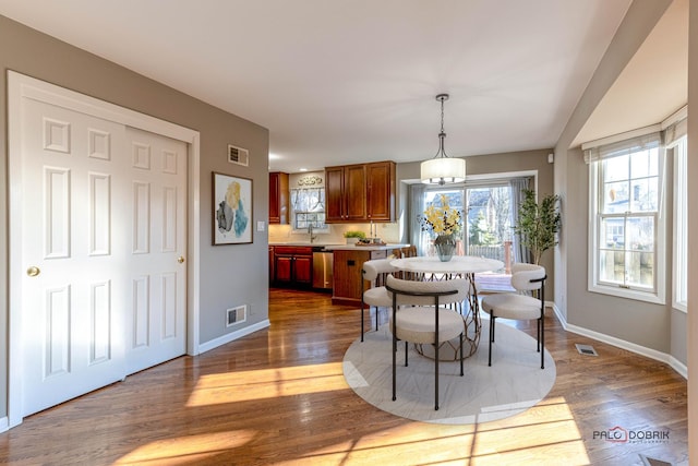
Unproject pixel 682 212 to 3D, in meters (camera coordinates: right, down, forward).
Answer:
(2.74, -0.17, 2.76)

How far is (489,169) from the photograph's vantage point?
17.4 feet

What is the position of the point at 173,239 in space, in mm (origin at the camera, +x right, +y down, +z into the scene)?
(-1585, 59, 3035)

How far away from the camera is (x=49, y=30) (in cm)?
207

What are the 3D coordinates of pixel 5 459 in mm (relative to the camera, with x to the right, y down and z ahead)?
(-1777, 1176, 1737)

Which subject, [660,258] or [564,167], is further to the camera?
[564,167]

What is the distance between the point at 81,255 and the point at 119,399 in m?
1.04

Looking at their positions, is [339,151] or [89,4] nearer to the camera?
[89,4]

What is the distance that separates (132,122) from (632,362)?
15.1 ft

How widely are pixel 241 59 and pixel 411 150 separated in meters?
3.18

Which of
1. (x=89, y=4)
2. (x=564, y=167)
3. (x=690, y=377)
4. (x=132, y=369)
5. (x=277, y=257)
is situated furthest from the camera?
(x=277, y=257)

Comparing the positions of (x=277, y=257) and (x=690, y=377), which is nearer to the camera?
(x=690, y=377)

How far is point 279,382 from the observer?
260cm

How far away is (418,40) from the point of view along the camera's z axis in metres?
2.14

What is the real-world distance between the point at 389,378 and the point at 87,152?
9.05 feet

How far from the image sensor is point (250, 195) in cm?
378

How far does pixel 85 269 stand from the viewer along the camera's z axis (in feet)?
7.77

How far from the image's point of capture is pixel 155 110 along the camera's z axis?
279cm

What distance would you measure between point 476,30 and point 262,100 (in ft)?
6.43

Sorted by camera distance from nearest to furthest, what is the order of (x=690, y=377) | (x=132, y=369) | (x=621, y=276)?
(x=690, y=377), (x=132, y=369), (x=621, y=276)

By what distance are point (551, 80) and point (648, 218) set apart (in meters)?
1.68

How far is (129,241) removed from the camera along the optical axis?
264cm

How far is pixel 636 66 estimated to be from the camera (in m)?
1.90
